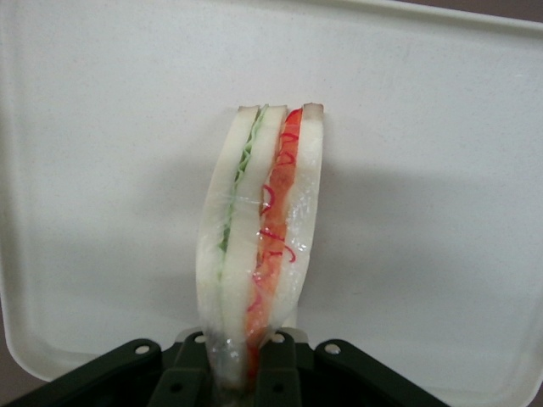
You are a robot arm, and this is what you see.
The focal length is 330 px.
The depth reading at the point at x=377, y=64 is 18 centimeters.
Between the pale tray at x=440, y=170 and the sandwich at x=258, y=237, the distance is 14 centimeters.
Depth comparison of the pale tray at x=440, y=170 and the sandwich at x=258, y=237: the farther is the pale tray.
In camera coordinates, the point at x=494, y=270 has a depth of 22 centimeters.
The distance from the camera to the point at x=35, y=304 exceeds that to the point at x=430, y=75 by 4 centimeters.
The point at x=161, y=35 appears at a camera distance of 18 centimeters.
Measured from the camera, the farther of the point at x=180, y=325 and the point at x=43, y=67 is the point at x=180, y=325.
